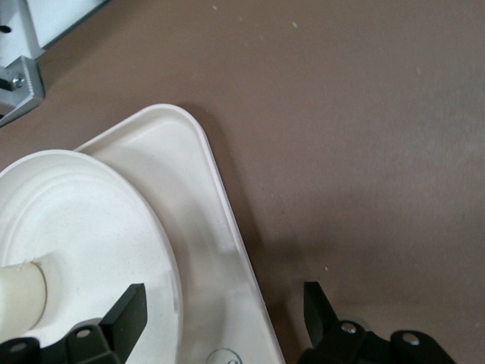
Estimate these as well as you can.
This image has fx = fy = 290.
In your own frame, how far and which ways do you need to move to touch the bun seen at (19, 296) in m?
Getting the fingertips onto the bun seen at (19, 296) requires moving 0.150 metres left, 0.027 metres down and 0.043 metres forward.
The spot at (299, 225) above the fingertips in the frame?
Yes.
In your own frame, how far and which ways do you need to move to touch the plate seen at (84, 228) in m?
Getting the fingertips onto the plate seen at (84, 228) requires moving 0.106 metres left, 0.021 metres up and 0.054 metres forward.
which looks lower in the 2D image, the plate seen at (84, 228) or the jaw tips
The jaw tips are lower in the 2D image.
